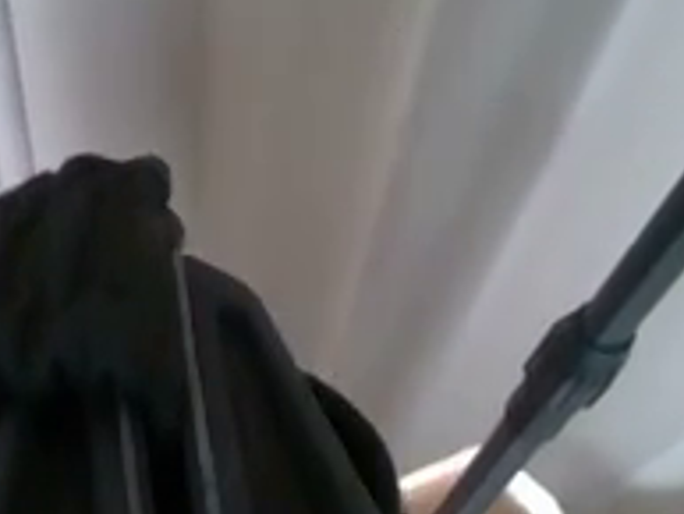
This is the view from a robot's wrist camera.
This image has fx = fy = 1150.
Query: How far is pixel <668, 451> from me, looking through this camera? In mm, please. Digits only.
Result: 1132
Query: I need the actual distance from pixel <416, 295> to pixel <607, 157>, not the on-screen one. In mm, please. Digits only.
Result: 262
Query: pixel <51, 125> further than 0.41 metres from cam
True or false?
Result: True
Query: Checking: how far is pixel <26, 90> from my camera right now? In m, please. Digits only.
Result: 0.921
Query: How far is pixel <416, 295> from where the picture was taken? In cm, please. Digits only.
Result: 102.6
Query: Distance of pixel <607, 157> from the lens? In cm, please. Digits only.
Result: 80.7
